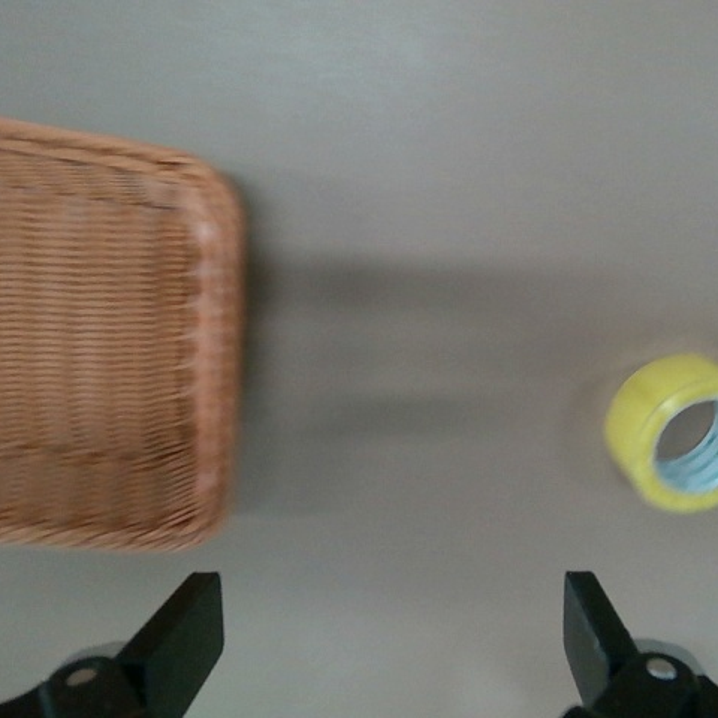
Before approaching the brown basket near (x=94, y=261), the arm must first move 19.5 cm to the left and 10.9 cm up.
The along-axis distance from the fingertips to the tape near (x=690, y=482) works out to 27.0 cm.
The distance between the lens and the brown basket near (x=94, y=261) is 35.2 cm.
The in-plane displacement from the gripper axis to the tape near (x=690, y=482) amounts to 20.6 cm to the right and 5.0 cm down.
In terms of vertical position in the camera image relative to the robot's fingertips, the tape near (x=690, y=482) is further up.
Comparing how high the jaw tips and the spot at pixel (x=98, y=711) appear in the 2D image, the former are higher.
